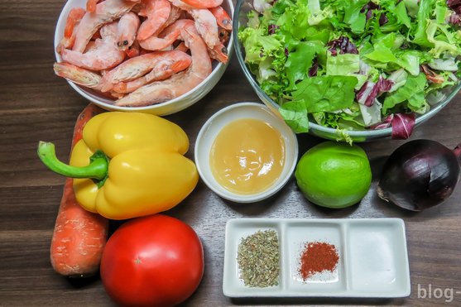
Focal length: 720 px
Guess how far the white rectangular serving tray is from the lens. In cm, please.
56.4 cm
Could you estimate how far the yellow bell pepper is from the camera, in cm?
54.2 cm
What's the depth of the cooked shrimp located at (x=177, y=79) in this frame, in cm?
56.7 cm
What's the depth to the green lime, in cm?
53.9 cm
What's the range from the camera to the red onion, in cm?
54.6 cm
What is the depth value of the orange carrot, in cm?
56.9 cm
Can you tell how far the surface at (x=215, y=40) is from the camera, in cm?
55.6 cm
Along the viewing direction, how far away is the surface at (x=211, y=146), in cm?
59.5 cm
